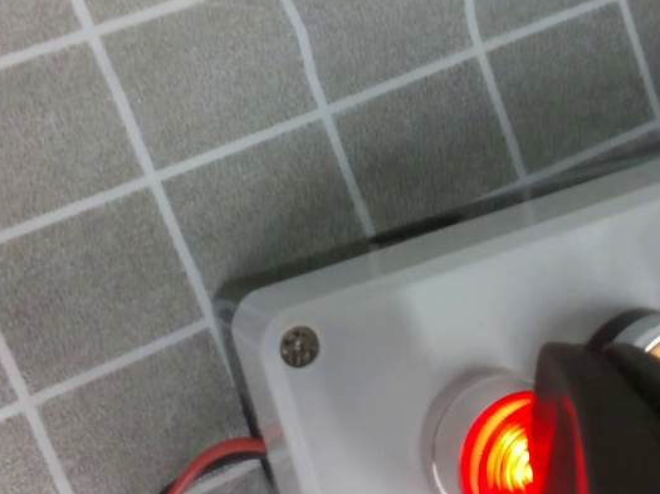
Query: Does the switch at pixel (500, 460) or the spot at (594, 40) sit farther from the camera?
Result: the spot at (594, 40)
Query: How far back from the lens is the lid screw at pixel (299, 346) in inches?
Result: around 4.9 in
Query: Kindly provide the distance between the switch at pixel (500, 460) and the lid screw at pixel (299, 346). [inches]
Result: around 1.4 in
